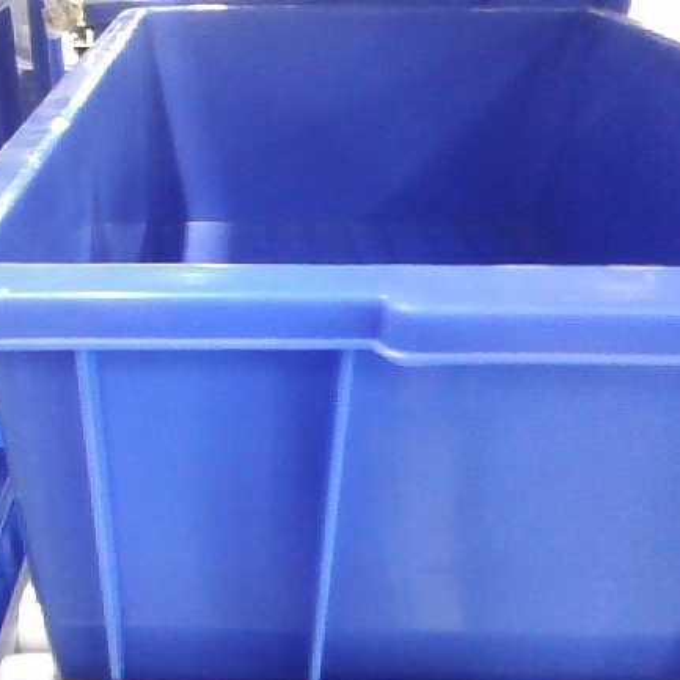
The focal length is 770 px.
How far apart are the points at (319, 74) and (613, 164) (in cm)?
22.2
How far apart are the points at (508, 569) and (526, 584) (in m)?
0.011
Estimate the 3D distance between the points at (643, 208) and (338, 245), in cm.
21.6
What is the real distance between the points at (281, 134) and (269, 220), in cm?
7.1
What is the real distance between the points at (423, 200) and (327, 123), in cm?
10.3
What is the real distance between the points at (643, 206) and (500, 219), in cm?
17.9
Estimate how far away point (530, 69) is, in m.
0.591
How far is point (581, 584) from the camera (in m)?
0.247
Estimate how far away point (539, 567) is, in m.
0.242
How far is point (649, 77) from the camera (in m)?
0.472
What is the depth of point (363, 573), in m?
0.247
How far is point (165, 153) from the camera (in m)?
0.627
